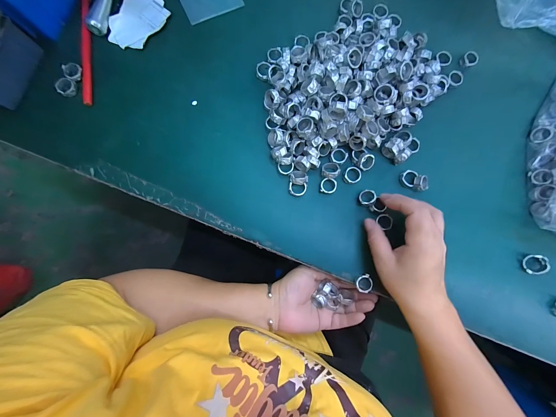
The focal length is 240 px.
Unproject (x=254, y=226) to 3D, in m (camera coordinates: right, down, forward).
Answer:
(-0.030, 0.023, 0.301)

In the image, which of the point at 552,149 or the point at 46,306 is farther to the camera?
the point at 552,149

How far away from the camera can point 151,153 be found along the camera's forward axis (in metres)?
0.301

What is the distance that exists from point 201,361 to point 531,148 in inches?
18.92

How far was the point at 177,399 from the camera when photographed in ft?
0.470

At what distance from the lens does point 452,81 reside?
333 mm

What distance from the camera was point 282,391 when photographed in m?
0.192

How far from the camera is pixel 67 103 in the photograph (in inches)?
11.70

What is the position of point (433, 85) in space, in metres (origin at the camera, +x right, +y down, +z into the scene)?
(0.203, -0.161, 0.307)

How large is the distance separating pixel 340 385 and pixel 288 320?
0.090 meters

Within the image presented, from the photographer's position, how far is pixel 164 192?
29.8cm

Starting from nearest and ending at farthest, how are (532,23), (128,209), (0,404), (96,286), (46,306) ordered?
(0,404)
(46,306)
(96,286)
(532,23)
(128,209)

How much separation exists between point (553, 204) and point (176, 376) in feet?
1.468

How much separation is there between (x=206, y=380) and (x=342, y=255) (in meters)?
0.202

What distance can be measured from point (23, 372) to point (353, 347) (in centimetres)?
41.7

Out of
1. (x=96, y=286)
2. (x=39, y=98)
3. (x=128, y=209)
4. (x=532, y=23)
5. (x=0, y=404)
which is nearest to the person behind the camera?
(x=0, y=404)

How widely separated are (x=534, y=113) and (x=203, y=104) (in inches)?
18.39

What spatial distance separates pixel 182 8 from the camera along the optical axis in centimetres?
32.1

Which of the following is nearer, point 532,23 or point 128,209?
point 532,23

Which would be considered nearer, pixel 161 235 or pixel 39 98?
pixel 39 98

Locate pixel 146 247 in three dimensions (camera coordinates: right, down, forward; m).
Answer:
(-0.599, 0.179, 1.069)

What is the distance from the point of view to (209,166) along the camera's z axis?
0.306 meters

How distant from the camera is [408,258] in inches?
9.56
